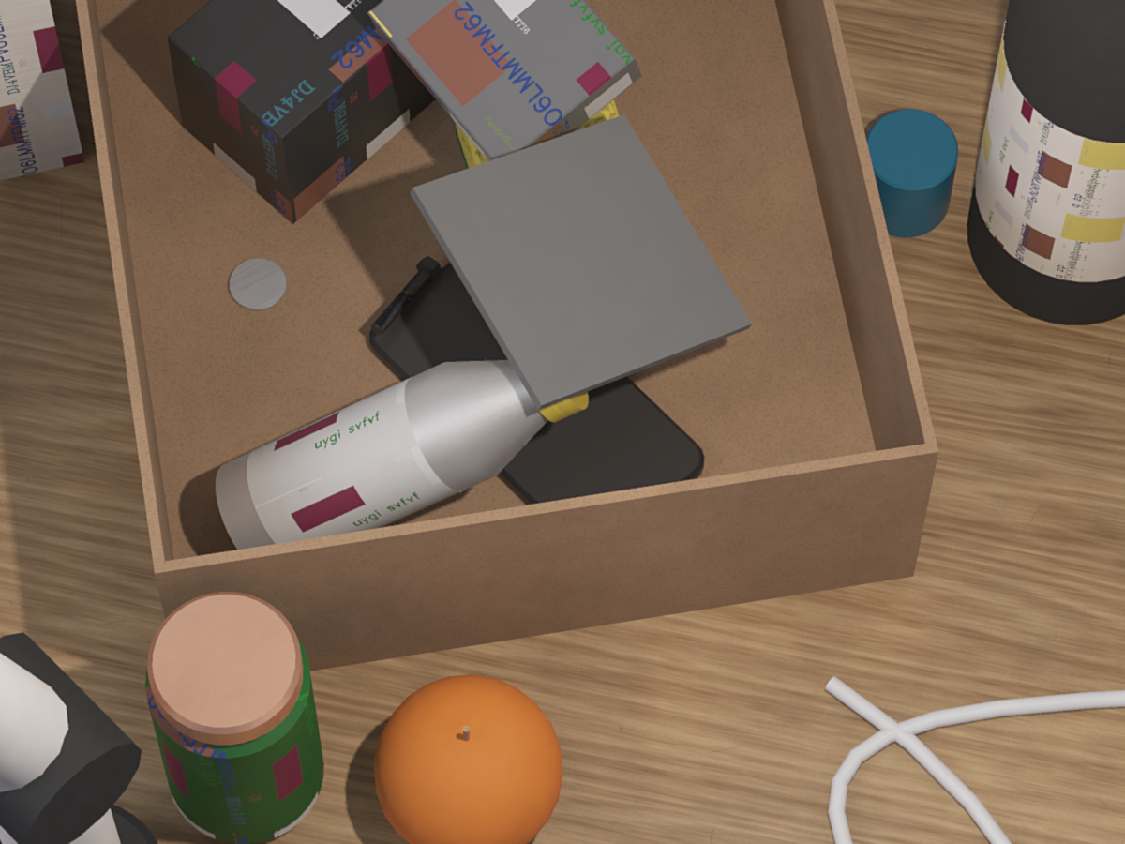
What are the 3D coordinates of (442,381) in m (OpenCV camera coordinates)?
(-0.047, -0.016, 1.570)

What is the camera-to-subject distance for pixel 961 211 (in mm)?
1709

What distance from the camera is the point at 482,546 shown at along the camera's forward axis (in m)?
1.535

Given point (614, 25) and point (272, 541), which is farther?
point (614, 25)

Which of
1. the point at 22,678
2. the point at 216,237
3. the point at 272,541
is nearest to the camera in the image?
the point at 22,678

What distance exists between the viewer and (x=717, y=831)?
158.9 cm

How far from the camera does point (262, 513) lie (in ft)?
5.219

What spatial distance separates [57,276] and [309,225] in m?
0.108

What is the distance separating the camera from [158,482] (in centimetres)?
159.1

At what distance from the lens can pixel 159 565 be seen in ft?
4.946

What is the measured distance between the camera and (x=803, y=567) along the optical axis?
1.608m

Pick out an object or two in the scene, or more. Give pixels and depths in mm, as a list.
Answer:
- bottle [383, 455]: 1572 mm
- box [509, 65]: 1617 mm

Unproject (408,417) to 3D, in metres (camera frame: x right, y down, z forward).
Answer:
(-0.060, -0.002, 1.570)

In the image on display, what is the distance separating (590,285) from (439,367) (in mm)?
67

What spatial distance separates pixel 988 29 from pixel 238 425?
37.2 centimetres

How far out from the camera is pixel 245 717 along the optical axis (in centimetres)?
148.0

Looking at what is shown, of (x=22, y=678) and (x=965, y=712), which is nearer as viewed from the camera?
(x=22, y=678)

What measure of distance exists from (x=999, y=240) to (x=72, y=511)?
0.397m
